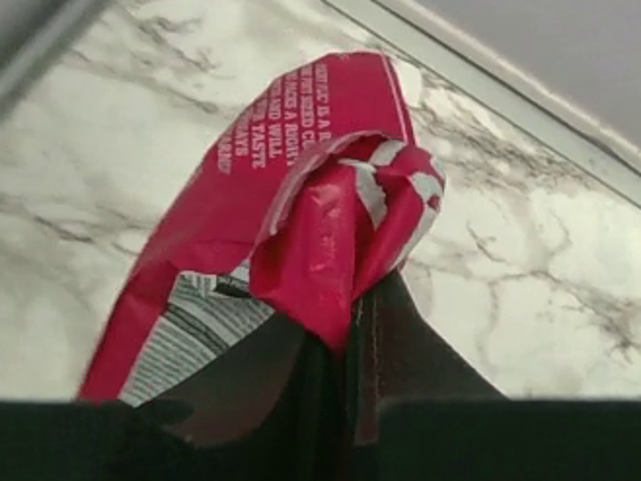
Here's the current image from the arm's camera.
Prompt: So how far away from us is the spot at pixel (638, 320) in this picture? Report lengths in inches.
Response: About 18.3 in.

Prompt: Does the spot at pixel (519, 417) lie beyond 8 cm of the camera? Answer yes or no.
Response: No.

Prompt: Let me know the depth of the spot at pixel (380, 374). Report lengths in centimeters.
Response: About 8.7 cm.

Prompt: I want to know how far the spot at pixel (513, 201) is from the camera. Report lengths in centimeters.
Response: About 47.2 cm.

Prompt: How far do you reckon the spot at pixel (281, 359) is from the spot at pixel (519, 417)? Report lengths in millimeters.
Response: About 62 mm.

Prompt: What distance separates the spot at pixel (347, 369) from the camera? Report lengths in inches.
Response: About 3.8 in.

